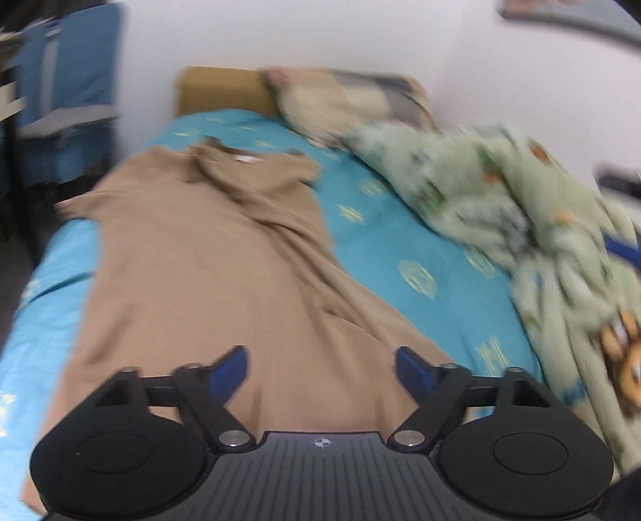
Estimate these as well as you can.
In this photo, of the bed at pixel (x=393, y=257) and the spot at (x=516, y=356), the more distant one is the bed at pixel (x=393, y=257).
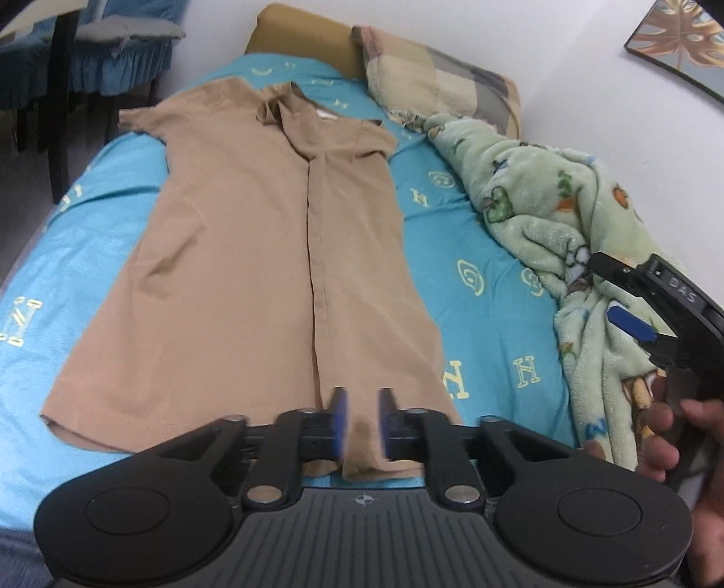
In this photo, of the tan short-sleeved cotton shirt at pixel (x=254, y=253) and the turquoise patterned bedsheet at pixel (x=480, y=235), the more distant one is the turquoise patterned bedsheet.
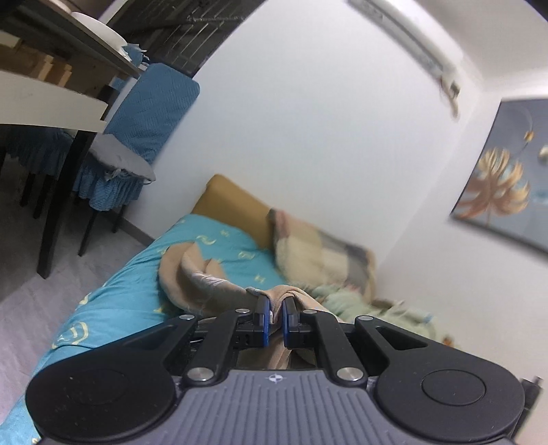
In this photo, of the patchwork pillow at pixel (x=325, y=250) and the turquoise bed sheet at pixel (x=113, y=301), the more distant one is the patchwork pillow.
